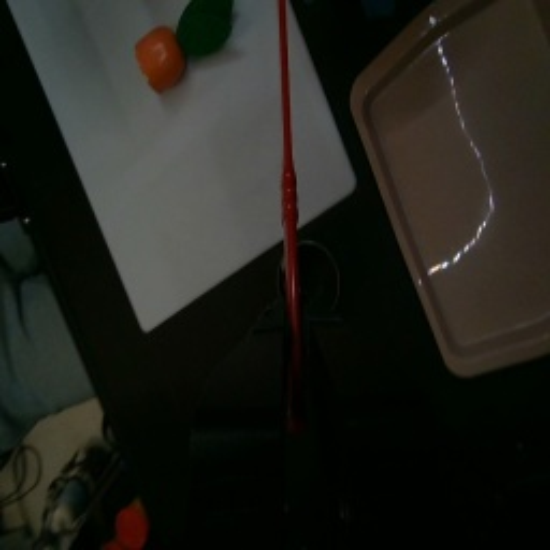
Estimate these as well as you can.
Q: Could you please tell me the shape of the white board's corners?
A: Slightly rounded
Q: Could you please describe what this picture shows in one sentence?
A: A dim view past a thin red rod shows a white board holding an orange object and a green object, with a brownish tray to the right on a dark surface.
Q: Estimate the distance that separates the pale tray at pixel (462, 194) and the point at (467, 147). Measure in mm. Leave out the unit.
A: 28
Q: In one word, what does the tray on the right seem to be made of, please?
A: Plastic
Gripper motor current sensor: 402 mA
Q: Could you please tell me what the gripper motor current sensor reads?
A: 402 mA
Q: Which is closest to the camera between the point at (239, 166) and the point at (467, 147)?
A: point at (467, 147)
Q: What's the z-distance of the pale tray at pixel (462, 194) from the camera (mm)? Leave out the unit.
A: 270
